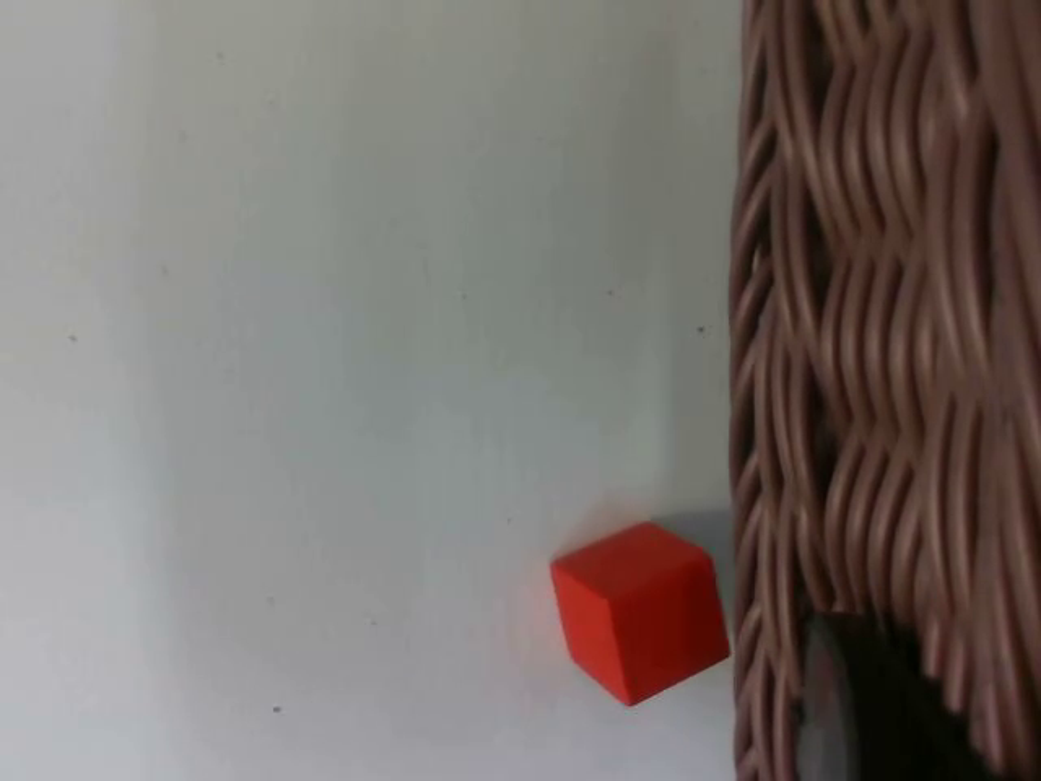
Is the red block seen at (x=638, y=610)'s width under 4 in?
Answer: yes
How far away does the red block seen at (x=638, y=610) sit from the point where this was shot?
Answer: Maybe 9.0 in.
